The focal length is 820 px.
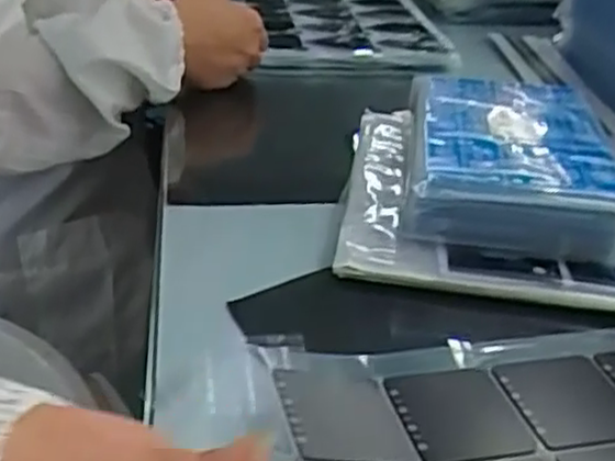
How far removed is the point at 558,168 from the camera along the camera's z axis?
46.7cm

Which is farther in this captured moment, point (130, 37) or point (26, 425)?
point (130, 37)

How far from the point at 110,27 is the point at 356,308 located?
0.340 meters

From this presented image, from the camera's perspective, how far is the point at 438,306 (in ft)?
1.459

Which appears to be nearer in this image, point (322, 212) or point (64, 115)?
point (322, 212)

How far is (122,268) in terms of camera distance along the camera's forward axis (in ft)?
3.121

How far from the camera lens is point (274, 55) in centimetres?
75.5

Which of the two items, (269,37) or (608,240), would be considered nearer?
(608,240)

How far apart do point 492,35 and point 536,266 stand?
0.519 m

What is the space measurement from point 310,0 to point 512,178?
0.643m

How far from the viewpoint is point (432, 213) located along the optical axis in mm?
449

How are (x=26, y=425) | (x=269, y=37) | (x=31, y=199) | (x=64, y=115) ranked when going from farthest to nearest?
(x=31, y=199), (x=269, y=37), (x=64, y=115), (x=26, y=425)

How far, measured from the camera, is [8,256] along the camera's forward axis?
866 mm

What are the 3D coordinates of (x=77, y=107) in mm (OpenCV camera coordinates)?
(-180, -97, 636)

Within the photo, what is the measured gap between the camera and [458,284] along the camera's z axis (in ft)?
1.432

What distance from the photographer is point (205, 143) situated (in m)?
0.734

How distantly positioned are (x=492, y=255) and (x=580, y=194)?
0.186 feet

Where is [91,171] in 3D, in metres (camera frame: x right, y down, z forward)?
(-0.232, -0.063, 0.875)

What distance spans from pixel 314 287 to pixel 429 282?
0.062 meters

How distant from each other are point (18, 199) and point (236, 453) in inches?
27.22

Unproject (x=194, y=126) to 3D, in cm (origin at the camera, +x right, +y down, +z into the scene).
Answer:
(-9.8, -9.1, 71.4)

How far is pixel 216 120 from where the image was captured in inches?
28.12

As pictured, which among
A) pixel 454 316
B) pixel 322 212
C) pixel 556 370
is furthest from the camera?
pixel 322 212
